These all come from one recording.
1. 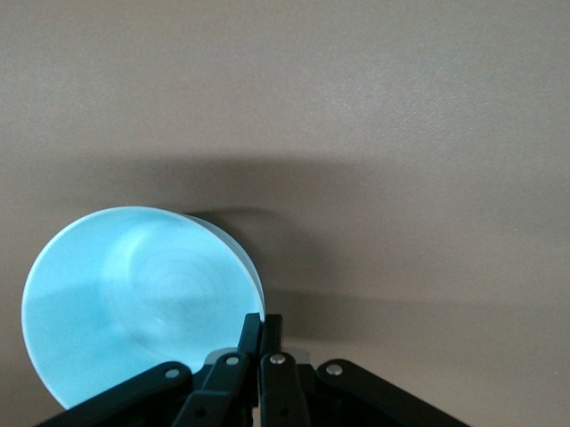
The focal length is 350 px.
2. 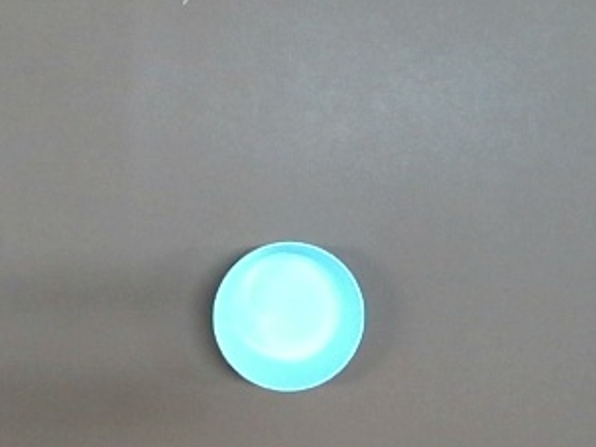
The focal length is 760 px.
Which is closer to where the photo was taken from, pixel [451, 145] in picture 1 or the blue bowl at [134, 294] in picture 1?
pixel [451, 145] in picture 1
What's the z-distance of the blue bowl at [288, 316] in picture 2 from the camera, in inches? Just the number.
24.7
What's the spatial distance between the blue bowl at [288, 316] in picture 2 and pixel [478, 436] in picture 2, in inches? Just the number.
7.8
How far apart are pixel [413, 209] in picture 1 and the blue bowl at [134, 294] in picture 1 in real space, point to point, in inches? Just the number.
6.3
